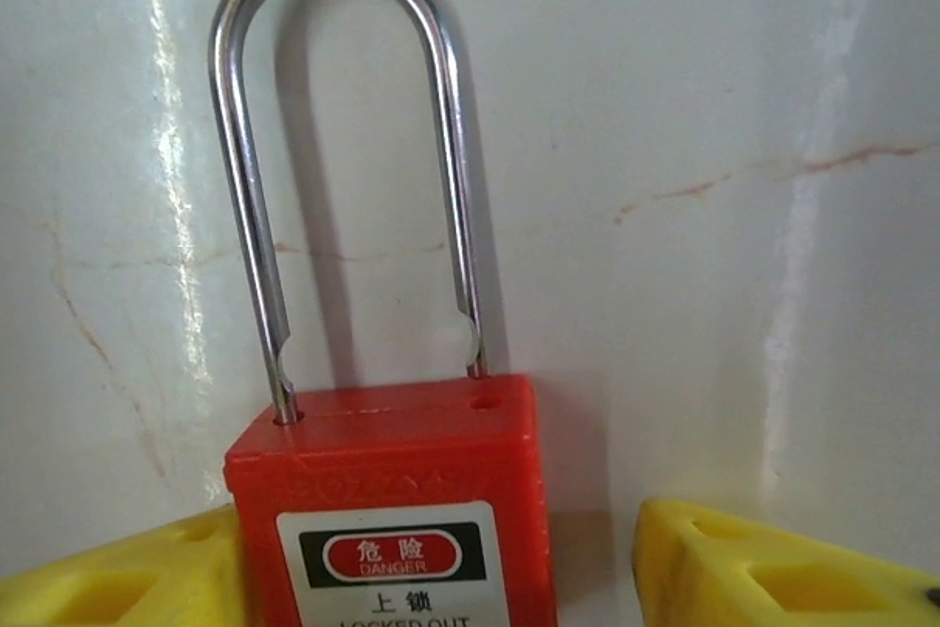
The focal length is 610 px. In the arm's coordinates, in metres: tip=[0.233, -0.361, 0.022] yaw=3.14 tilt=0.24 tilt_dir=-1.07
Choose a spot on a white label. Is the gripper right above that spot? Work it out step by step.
White label: pixel (400, 590)
Spot straight below the gripper: (454, 533)
Offset right in the picture ≈ -0.005 m
Offset up in the picture ≈ 0.004 m
Picture right, in the arm's axes = (cos(yaw), sin(yaw)) = (cos(3.14), sin(3.14)) = (-1.000, 0.002)
Picture up, in the arm's axes = (-sin(yaw), cos(yaw)) = (-0.002, -1.000)
Move = offset right · picture right + offset up · picture up = -0.005 · (-1.000, 0.002) + 0.004 · (-0.002, -1.000) = (0.005, -0.004) m
Goal = tip + move = (0.233, -0.361) + (0.005, -0.004) = (0.238, -0.365) m
Length of the move = √(0.005² + (-0.004)²) = 0.006 m
Lined up (within 0.02 m)? 0.006 < 0.02, so yes
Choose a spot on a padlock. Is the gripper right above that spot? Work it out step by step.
Padlock: pixel (393, 509)
Spot straight below the gripper: (454, 533)
Offset right in the picture ≈ -0.005 m
Offset up in the picture ≈ 0.015 m
Picture right, in the arm's axes = (cos(yaw), sin(yaw)) = (cos(3.14), sin(3.14)) = (-1.000, 0.002)
Picture up, in the arm's axes = (-sin(yaw), cos(yaw)) = (-0.002, -1.000)
Move = offset right · picture right + offset up · picture up = -0.005 · (-1.000, 0.002) + 0.015 · (-0.002, -1.000) = (0.005, -0.015) m
Goal = tip + move = (0.233, -0.361) + (0.005, -0.015) = (0.238, -0.376) m
Length of the move = √(0.005² + (-0.015)²) = 0.016 m
Lined up (within 0.02 m)? 0.016 < 0.02, so yes
